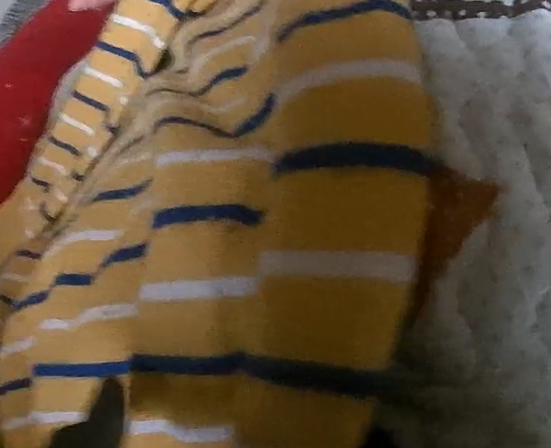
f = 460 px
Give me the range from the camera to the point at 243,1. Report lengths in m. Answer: 0.201 m, roughly.
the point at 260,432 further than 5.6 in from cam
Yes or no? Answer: no
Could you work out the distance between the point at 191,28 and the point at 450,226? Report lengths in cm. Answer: Just about 20.0 cm.
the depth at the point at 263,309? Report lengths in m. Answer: The depth is 0.094 m.
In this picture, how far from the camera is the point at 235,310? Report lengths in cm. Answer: The depth is 10.5 cm.
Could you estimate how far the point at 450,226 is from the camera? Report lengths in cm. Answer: Somewhere near 8.7 cm.
